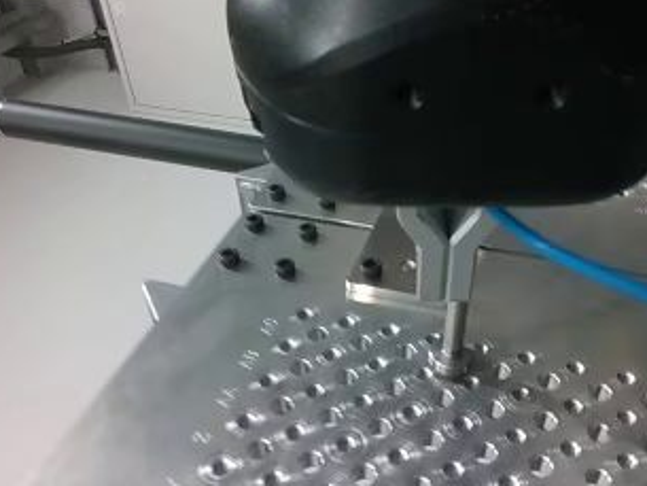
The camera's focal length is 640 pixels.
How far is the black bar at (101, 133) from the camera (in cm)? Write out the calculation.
Real size ≈ 2.7 cm
Opposite edges: (99, 150), (104, 114)
Apparent size = √((104 − 99)² + (150 − 114)²) = 36 px
Depth = focal length × real size ÷ apparent size = 640 × 2.7 ÷ 36 = 48.0 cm
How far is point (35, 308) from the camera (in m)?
1.27
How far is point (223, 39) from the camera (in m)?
1.62
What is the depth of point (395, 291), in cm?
29.8
